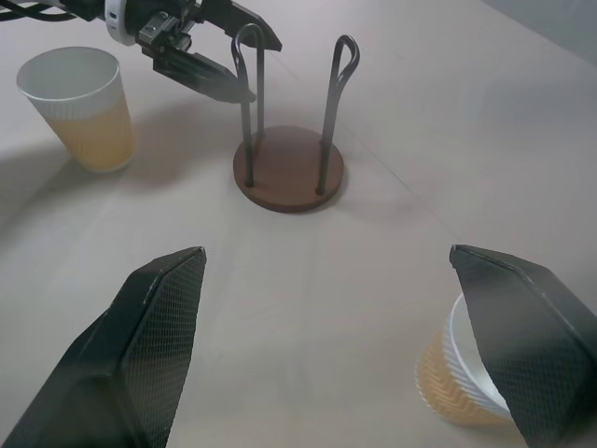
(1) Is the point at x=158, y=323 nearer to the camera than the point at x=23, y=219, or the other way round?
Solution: The point at x=158, y=323
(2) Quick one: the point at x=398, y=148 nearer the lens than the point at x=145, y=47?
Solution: No
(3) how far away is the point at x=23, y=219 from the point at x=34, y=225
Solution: 1.1 cm
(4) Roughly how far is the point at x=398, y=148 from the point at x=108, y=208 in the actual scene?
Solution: 28.5 cm
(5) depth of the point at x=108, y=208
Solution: 31.4 cm
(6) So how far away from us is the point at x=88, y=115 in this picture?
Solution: 28.4 cm
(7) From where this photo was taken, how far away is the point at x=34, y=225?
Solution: 29.9 cm
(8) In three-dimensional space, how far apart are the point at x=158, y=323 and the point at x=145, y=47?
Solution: 25.0 cm
